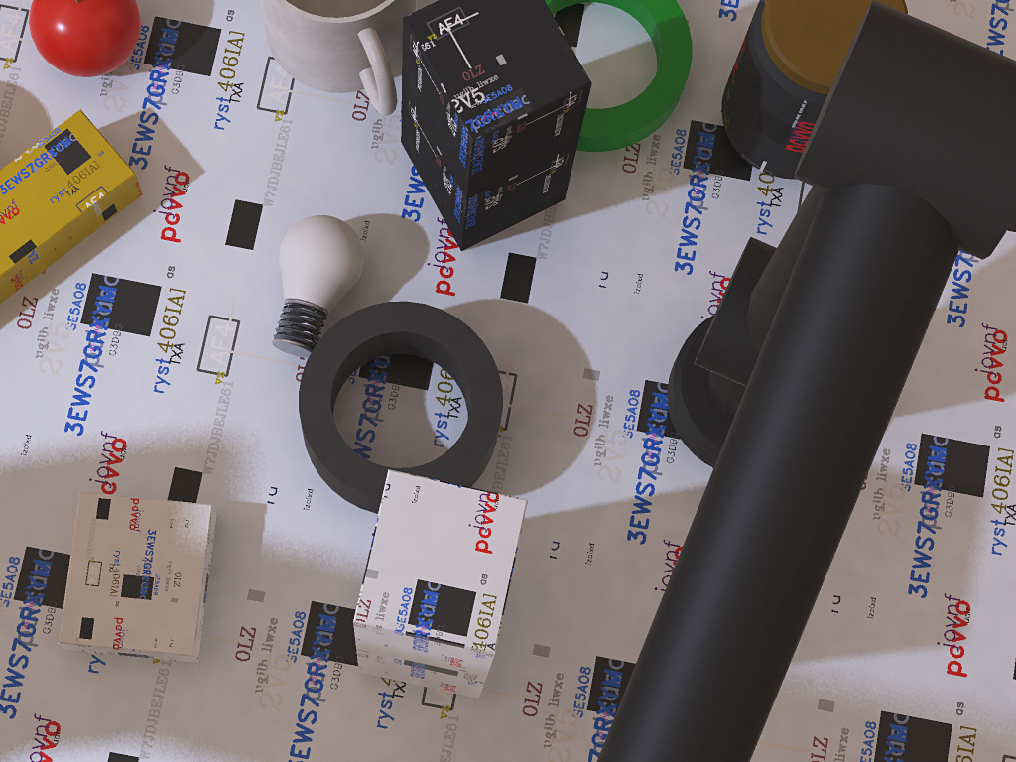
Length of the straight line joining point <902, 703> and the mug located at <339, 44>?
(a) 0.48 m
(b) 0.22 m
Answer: a
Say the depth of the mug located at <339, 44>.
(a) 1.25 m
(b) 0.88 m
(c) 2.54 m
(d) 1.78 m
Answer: a
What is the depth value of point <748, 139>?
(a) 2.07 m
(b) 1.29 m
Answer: b
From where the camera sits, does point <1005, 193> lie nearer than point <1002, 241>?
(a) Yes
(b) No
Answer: a
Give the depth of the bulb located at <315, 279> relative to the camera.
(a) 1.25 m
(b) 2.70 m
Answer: a
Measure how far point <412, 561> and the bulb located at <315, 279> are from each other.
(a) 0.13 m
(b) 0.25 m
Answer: b
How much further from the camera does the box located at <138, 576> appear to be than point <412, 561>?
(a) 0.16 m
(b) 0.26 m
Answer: a
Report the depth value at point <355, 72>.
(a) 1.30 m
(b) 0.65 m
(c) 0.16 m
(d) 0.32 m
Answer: a
